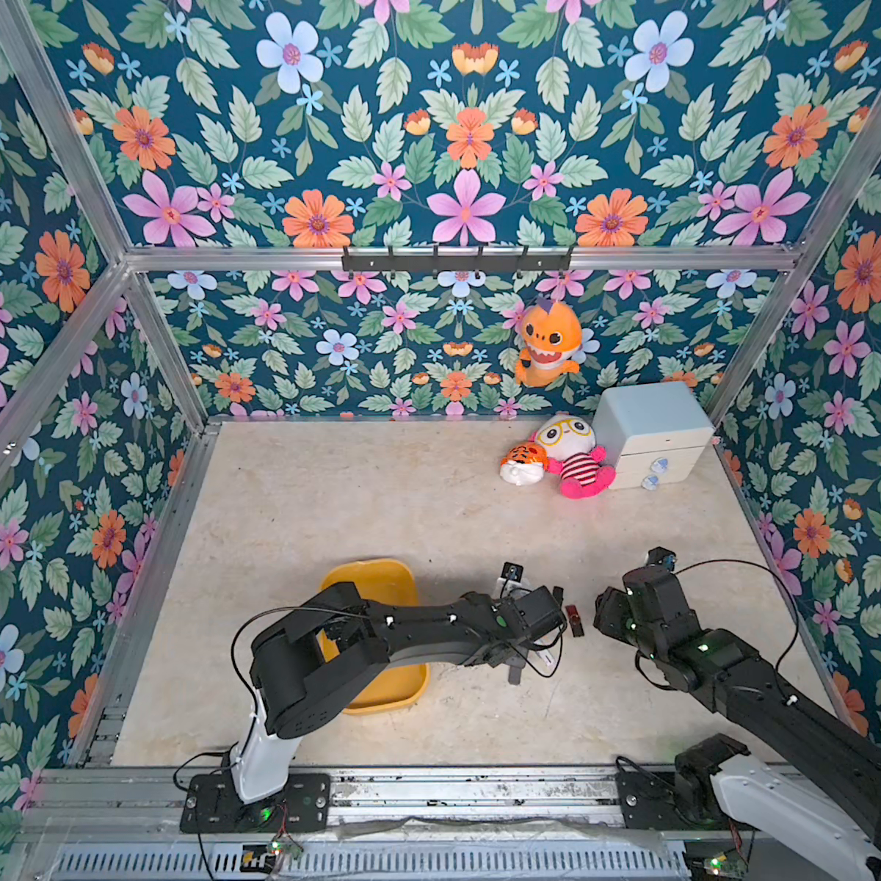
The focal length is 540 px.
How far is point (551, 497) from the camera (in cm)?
109.3
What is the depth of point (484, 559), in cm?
101.8
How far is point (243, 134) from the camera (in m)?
0.811
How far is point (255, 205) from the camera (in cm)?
89.8
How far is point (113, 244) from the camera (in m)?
0.919
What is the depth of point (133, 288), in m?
0.969
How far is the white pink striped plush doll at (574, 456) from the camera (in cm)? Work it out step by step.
Endpoints: (552, 415), (597, 498)
Physical span: about 19.4 cm
Span in the image = sqrt((597 - 552)^2 + (498 - 415)^2) = 94 px
Depth = focal length * physical span / span in the image = 540 * 19.4 / 94 = 111.4 cm
